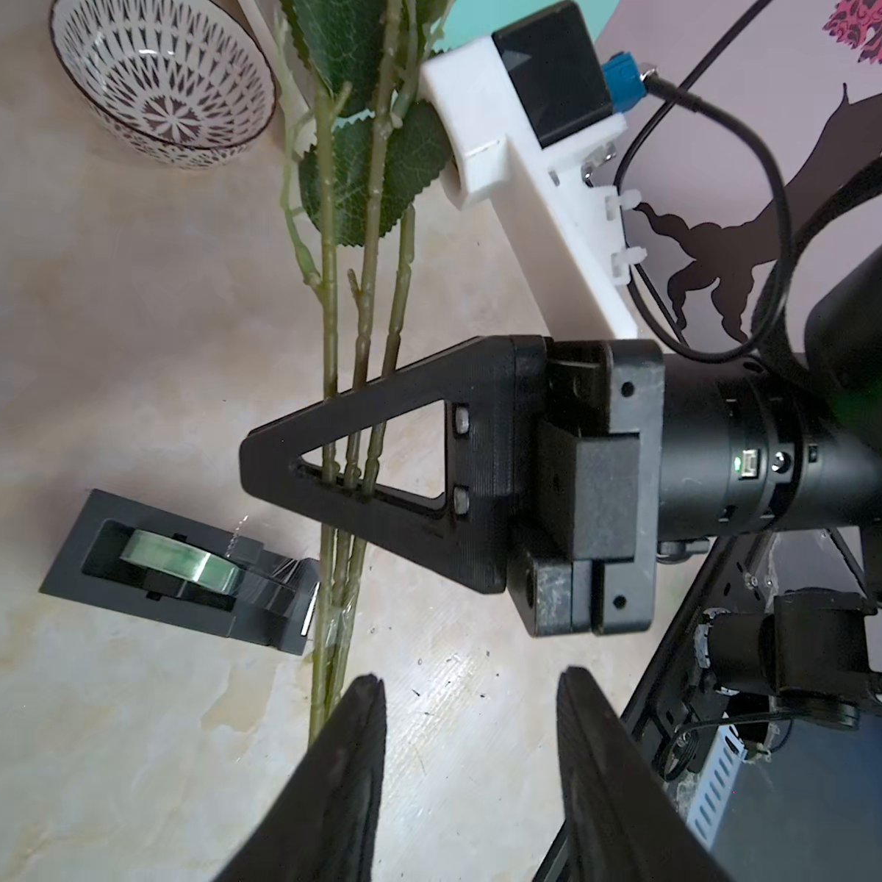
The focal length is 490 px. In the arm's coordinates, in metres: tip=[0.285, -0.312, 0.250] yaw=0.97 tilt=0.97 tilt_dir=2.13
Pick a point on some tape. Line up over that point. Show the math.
Tape: at (183, 567)
Spot straight below the gripper: (257, 661)
Offset right in the picture ≈ -0.048 m
Offset up in the picture ≈ 0.038 m
Picture right, in the arm's axes = (cos(yaw), sin(yaw)) = (cos(0.97), sin(0.97)) = (0.565, 0.825)
Picture up, in the arm's axes = (-sin(yaw), cos(yaw)) = (-0.825, 0.565)
Move = offset right × picture right + offset up × picture up = -0.048 × (0.565, 0.825) + 0.038 × (-0.825, 0.565) = (-0.058, -0.018) m
Target = tip + move = (0.285, -0.312) + (-0.058, -0.018) = (0.227, -0.330) m
Length of the move = √((-0.058)² + (-0.018)²) = 0.061 m
Lined up before the move (within 0.02 m)? 0.061 ≥ 0.02, so no
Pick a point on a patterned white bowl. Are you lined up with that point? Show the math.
Patterned white bowl: at (165, 75)
Spot straight below the gripper: (257, 661)
Offset right in the picture ≈ -0.113 m
Offset up in the picture ≈ 0.333 m
Picture right, in the arm's axes = (cos(yaw), sin(yaw)) = (cos(0.97), sin(0.97)) = (0.565, 0.825)
Picture up, in the arm's axes = (-sin(yaw), cos(yaw)) = (-0.825, 0.565)
Move = offset right × picture right + offset up × picture up = -0.113 × (0.565, 0.825) + 0.333 × (-0.825, 0.565) = (-0.339, 0.095) m
Target = tip + move = (0.285, -0.312) + (-0.339, 0.095) = (-0.054, -0.217) m
Length of the move = √((-0.339)² + 0.095²) = 0.352 m
Lined up (within 0.02 m)? 0.352 ≥ 0.02, so no
